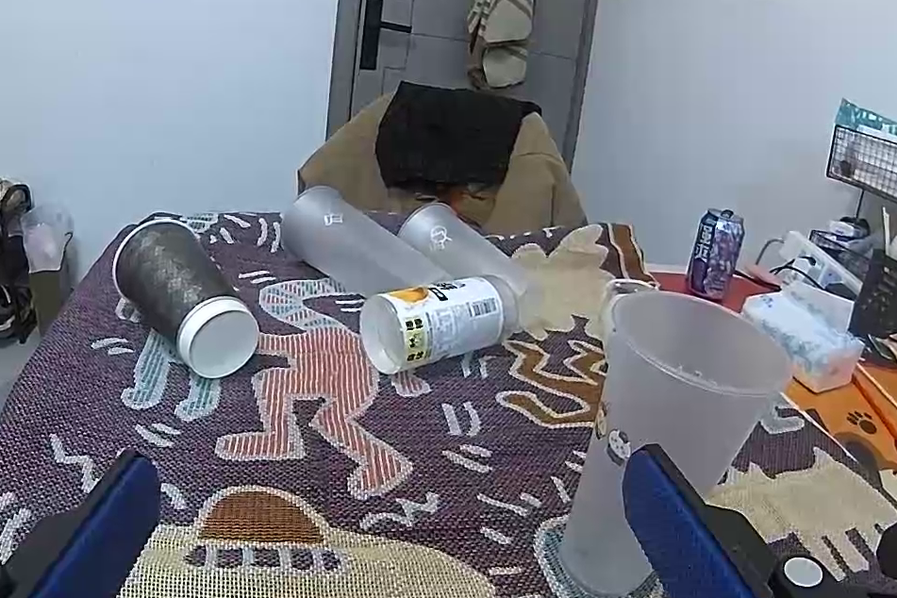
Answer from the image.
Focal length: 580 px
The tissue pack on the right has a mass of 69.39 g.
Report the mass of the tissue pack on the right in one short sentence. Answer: The tissue pack has a mass of 69.39 g.
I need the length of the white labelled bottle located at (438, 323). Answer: It's about 13.5 cm long.
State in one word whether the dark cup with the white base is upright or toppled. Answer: Toppled
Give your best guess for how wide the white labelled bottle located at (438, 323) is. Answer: 5.9 cm, roughly.
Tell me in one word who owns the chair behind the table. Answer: Unknown
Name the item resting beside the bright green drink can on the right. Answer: The can is purple, not green.
